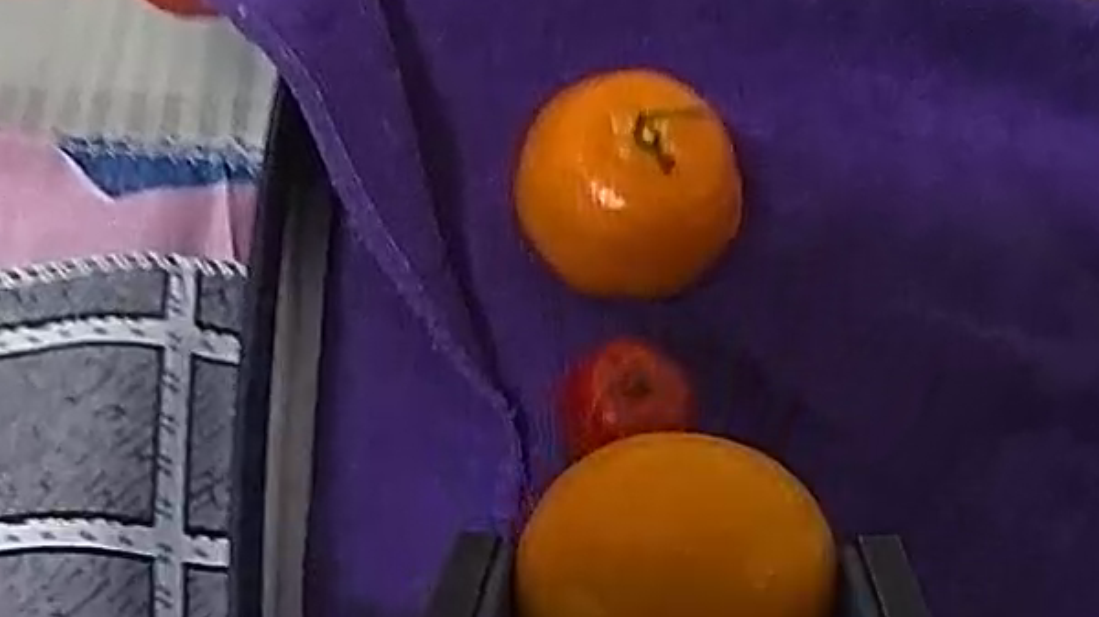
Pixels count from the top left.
Input: Depth of the smooth round orange at pixel (627, 194) from the viewer? In inches, please.
Output: 7.8
Input: How far are the small red fruit at pixel (627, 385) and the smooth round orange at pixel (627, 194) from each other? In inches, please.
Output: 1.3
Input: Estimate the smooth round orange at pixel (627, 194)'s real width, not how big it looks in the image. In inches, please.
Output: 1.6
Input: Given the small red fruit at pixel (627, 385) and the purple towel, return the one closer to the camera.
Output: small red fruit
